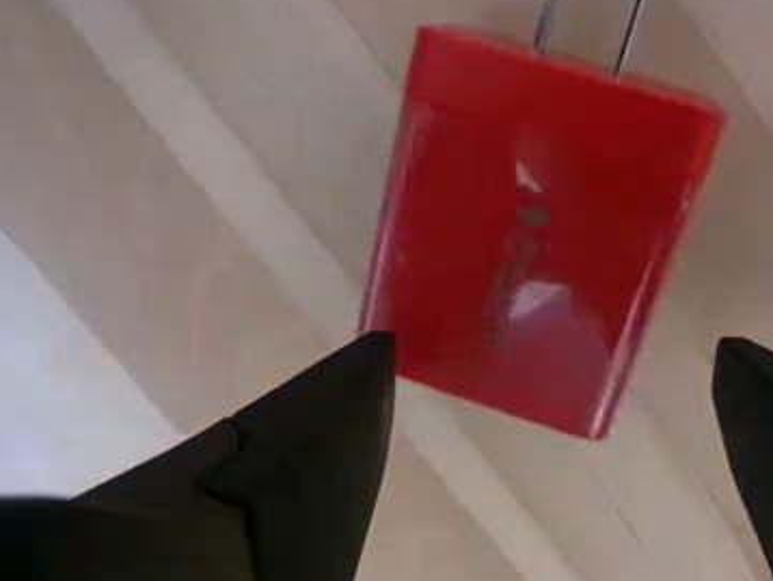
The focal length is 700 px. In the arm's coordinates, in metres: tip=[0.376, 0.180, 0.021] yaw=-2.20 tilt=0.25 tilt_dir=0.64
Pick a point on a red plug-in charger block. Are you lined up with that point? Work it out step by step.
Red plug-in charger block: pixel (551, 160)
Spot straight below the gripper: (553, 362)
Offset right in the image ≈ 0.000 m
Offset up in the image ≈ 0.032 m
Image right, in the arm's axes = (cos(yaw), sin(yaw)) = (cos(-2.20), sin(-2.20)) = (-0.589, -0.808)
Image up, in the arm's axes = (-sin(yaw), cos(yaw)) = (0.808, -0.589)
Move = offset right * image right + offset up * image up = 0.000 * (-0.589, -0.808) + 0.032 * (0.808, -0.589) = (0.026, -0.019) m
Goal = tip + move = (0.376, 0.180) + (0.026, -0.019) = (0.402, 0.161) m
Distance to move = sqrt(0.026^2 + (-0.019)^2) = 0.032 m
Lined up (within 0.02 m)? 0.032 >= 0.02, so no
